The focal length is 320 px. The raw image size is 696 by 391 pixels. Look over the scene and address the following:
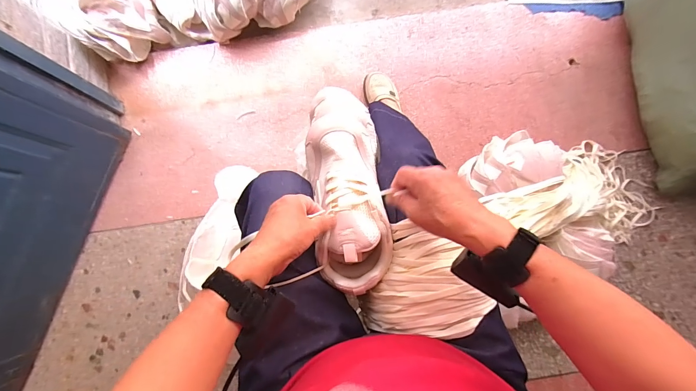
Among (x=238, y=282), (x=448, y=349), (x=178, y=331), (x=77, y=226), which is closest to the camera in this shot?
(x=178, y=331)

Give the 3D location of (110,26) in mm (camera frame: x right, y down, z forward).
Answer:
(-617, -441, 830)

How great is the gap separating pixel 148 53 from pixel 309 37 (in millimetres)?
473

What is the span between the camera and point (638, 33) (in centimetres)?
83.0

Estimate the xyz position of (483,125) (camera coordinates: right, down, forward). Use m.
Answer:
(0.380, -0.197, 0.894)

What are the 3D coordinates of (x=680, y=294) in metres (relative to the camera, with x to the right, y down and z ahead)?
(0.875, 0.261, 0.837)

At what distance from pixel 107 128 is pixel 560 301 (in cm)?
98.8

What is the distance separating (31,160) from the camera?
65.7 centimetres

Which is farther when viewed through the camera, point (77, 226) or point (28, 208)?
point (77, 226)

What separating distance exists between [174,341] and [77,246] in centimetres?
81.6

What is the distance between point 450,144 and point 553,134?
0.940ft

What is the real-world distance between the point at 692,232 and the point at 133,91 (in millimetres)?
1595

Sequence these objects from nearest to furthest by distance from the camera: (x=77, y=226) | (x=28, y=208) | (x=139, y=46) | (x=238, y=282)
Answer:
(x=238, y=282) < (x=28, y=208) < (x=77, y=226) < (x=139, y=46)

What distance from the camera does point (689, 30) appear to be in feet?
2.37

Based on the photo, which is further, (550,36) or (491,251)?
(550,36)

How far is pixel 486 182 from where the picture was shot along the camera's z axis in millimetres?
716

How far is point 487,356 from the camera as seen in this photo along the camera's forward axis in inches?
14.65

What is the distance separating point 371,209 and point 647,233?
0.90m

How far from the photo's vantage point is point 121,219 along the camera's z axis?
2.825 feet

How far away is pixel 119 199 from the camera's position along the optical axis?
34.40 inches

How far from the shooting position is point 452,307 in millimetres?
388

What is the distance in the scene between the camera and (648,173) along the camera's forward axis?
86.1cm
